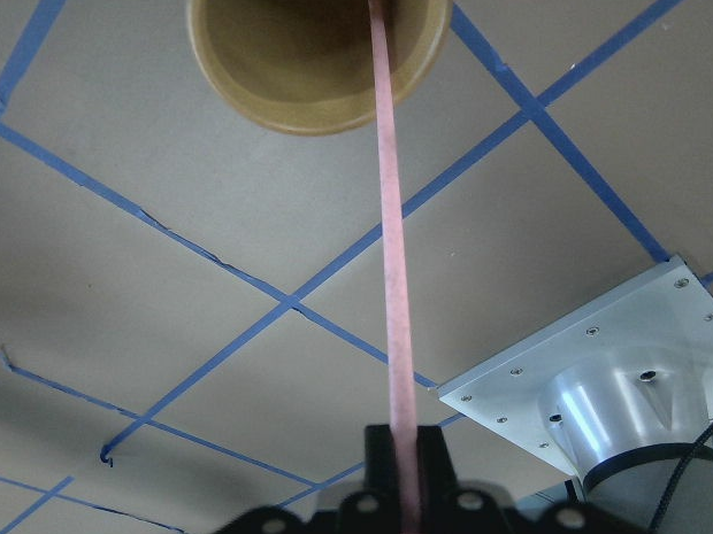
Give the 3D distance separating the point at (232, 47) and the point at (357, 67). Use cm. About 5.4 centimeters.
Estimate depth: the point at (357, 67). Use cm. The depth is 23.3 centimeters.
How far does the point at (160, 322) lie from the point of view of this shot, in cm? Maybe 46.1 centimeters.
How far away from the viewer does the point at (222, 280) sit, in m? Depth: 0.429 meters.
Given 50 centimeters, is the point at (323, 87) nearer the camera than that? Yes.
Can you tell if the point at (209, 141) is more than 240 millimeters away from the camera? Yes.
